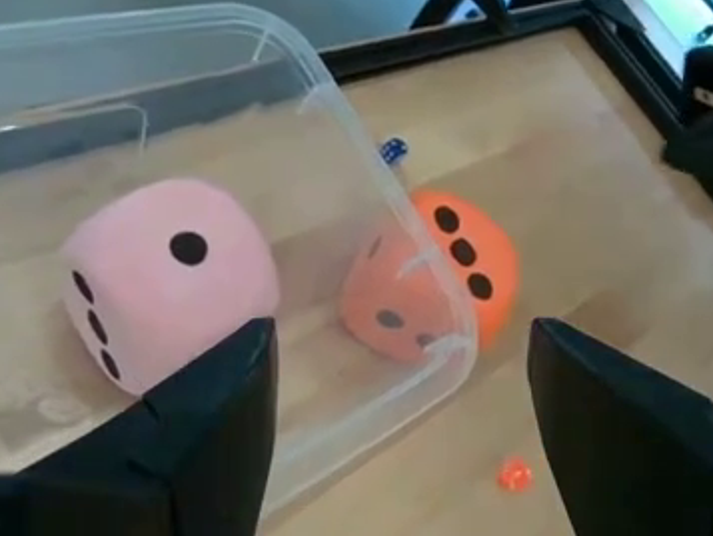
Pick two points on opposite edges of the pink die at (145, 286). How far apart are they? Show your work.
Actual span: about 9.7 cm
Edge pixels: (77, 328), (252, 222)
Apparent span = sqrt((252 - 77)^2 + (328 - 222)^2) = 205 px
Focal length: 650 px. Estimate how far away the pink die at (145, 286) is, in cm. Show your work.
Distance = focal length * actual span / apparent span = 650 * 9.7 / 205 = 30.8 cm
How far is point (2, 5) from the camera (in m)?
1.474
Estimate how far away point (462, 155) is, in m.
0.533
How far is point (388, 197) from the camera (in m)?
0.272
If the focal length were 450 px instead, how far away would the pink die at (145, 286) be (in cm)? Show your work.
Distance = focal length * actual span / apparent span = 450 * 9.7 / 205 = 21.3 cm
